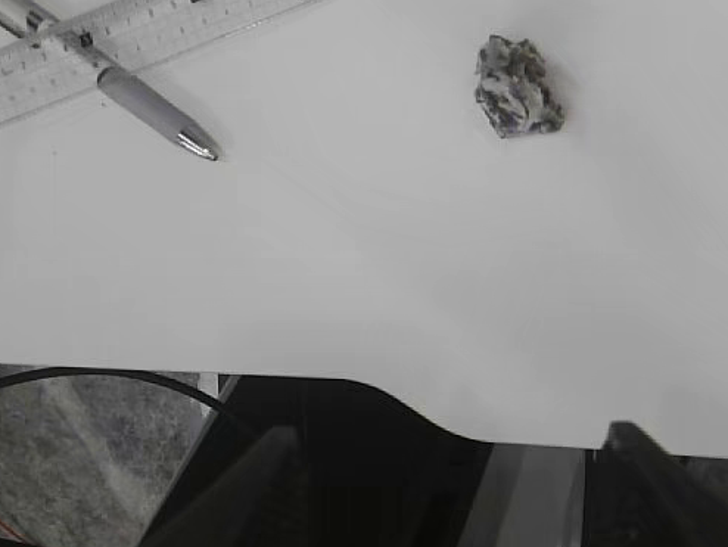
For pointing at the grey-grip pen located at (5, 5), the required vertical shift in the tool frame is up.
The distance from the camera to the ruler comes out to 28.6cm.
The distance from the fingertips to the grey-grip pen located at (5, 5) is 29.4cm.
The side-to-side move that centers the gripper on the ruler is 9.1cm left.
